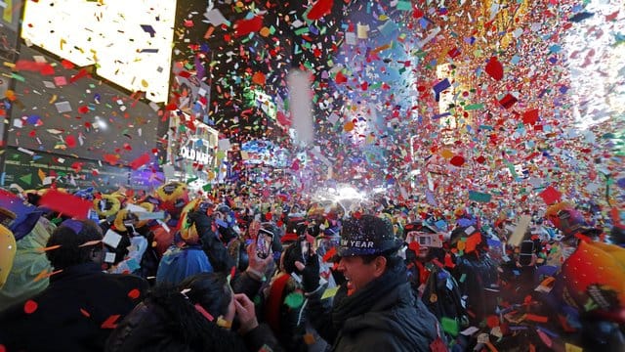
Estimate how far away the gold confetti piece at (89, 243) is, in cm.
226.1
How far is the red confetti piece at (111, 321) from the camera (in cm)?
197.4
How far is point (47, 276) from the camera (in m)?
2.611
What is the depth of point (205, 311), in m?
1.503
